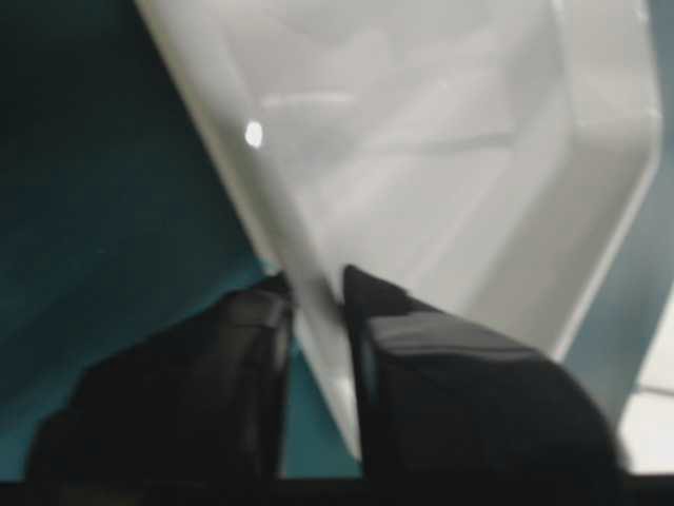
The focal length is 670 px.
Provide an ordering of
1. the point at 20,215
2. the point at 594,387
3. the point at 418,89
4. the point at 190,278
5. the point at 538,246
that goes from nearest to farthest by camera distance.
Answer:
the point at 20,215 → the point at 190,278 → the point at 418,89 → the point at 538,246 → the point at 594,387

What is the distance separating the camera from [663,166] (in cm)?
50.3

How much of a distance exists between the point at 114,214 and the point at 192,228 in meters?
0.023

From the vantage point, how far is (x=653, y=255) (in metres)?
0.504

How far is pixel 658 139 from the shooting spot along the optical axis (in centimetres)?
34.8

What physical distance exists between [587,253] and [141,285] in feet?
0.684

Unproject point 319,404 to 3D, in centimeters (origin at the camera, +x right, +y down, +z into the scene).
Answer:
(-0.1, 5.0, 21.9)

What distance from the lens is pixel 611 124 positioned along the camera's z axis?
353 mm

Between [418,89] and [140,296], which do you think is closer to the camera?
[140,296]

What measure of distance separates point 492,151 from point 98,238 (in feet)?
0.611

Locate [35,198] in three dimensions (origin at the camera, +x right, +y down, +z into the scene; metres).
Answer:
(-0.060, -0.011, 0.140)

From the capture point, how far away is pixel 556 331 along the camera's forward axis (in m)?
0.263

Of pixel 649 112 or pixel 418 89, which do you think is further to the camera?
pixel 649 112

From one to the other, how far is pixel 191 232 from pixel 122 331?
1.21 inches

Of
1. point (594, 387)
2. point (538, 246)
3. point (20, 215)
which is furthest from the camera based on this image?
point (594, 387)

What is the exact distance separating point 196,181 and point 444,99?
0.118 metres

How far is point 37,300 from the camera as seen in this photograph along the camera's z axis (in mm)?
143

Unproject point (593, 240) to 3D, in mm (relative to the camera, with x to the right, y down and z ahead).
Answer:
(122, -6, 300)

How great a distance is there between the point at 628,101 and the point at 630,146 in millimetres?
23

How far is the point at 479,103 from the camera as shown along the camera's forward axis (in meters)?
0.273

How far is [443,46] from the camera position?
0.247 meters

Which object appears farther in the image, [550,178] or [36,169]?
[550,178]

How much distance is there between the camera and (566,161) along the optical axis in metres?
0.346
